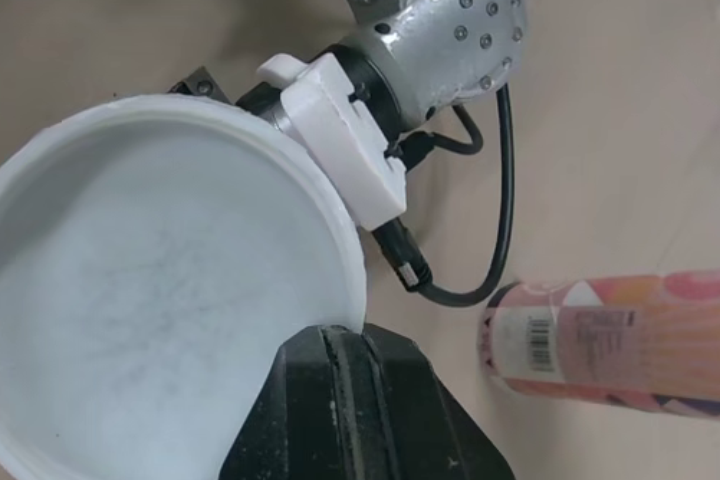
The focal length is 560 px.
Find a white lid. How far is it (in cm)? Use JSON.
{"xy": [134, 268], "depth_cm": 10.6}
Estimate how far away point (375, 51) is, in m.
0.20
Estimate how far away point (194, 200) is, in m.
0.10
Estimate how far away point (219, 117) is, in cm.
9.0
